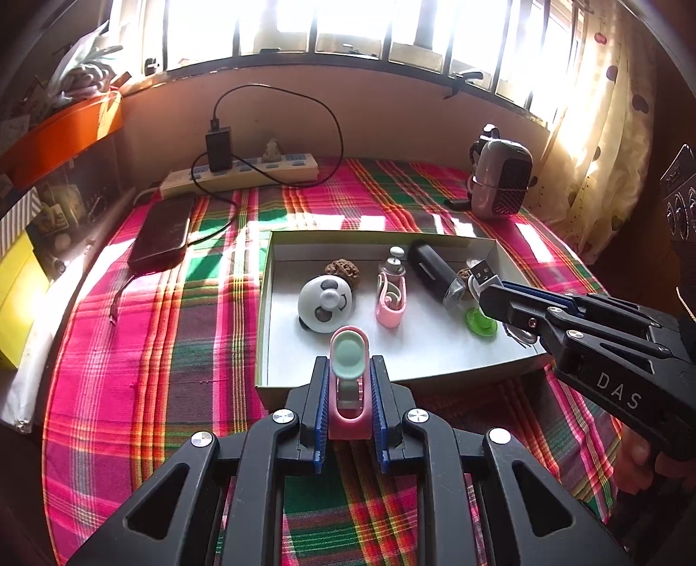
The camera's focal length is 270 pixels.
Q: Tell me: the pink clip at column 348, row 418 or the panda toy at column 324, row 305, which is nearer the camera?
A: the pink clip
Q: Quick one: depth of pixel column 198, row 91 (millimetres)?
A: 315 millimeters
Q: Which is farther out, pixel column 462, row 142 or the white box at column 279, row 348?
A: pixel column 462, row 142
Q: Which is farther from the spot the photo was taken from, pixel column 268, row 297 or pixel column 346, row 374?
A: pixel column 268, row 297
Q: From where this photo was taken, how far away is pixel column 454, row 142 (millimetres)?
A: 506 millimeters
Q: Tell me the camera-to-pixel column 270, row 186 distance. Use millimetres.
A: 371 millimeters
